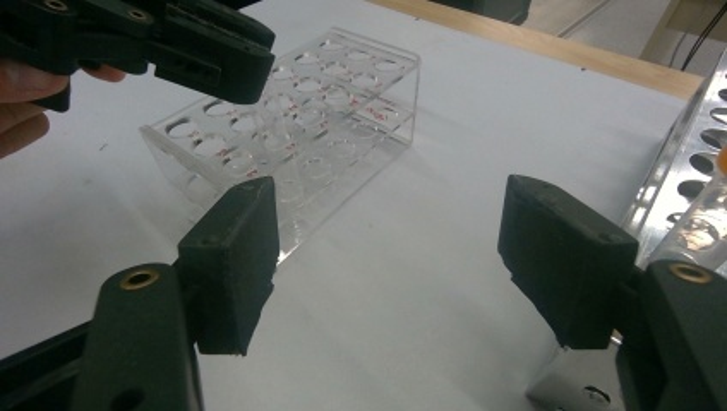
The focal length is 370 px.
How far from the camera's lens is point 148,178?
10.88 inches

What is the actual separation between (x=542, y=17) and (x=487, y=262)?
2391 millimetres

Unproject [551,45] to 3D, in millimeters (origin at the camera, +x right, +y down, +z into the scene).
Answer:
(223, -190, 440)

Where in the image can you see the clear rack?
(343, 110)

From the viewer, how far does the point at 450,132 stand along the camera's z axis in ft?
0.993

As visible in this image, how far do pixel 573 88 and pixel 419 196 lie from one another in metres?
0.204

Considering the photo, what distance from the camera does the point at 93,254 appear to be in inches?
9.14

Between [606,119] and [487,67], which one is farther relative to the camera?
[487,67]

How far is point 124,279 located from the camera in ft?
0.215

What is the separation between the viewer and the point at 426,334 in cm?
19.2

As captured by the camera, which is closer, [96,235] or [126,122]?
[96,235]

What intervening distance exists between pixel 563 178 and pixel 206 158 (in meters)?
0.234

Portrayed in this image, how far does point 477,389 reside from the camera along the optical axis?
17.4 cm

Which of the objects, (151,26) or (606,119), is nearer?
(151,26)

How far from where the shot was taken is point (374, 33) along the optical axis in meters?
0.429

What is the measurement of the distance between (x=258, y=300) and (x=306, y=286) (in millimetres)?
132

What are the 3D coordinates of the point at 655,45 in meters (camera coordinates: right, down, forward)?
(1.016, -0.556, 1.284)

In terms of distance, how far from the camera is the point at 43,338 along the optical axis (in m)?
0.196
